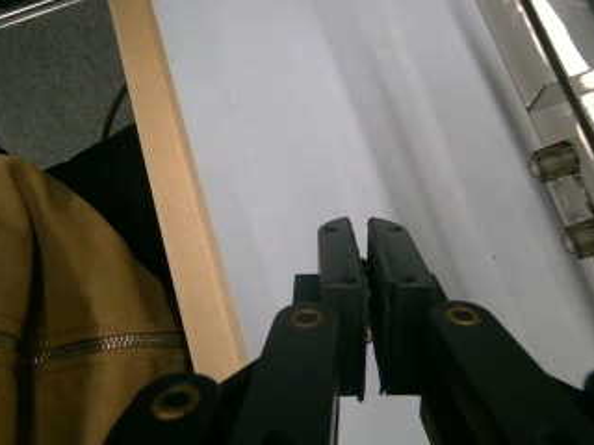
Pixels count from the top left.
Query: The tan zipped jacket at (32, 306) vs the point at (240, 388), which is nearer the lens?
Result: point at (240, 388)
